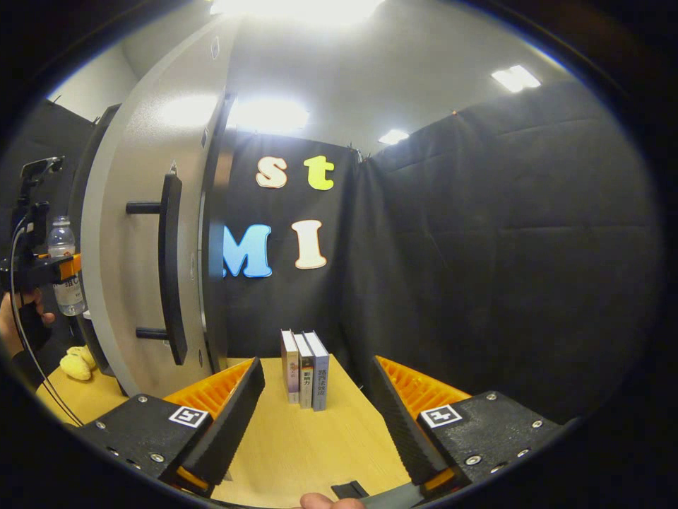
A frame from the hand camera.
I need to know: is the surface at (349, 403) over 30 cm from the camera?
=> Yes.
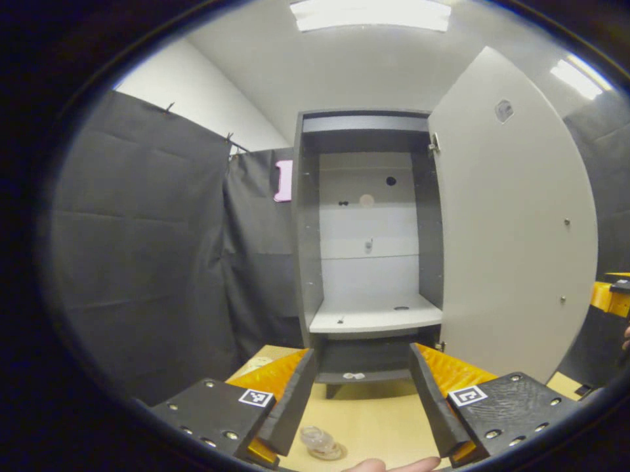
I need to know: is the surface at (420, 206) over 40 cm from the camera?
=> Yes.
